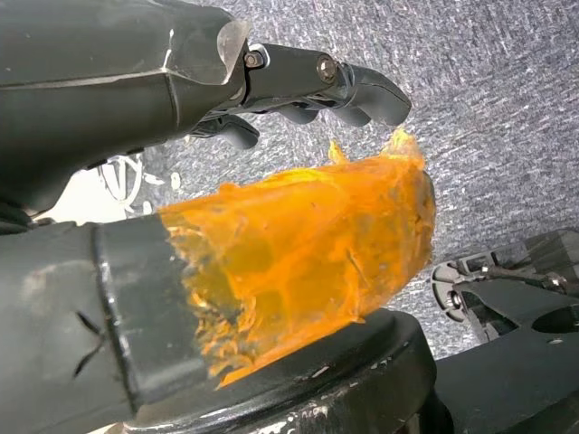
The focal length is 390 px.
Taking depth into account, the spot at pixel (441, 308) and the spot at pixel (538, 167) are 21.0 cm apart.
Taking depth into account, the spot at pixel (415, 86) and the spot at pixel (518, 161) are 15.8 cm apart.
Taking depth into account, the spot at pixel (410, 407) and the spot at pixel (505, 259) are 41.3 cm apart.
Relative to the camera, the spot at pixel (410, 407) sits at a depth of 9.8 cm.
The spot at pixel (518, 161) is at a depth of 43.4 cm.
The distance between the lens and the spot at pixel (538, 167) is 42.3 cm.
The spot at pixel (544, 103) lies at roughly 41.1 cm from the camera.
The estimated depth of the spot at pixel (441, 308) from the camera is 50.7 cm.
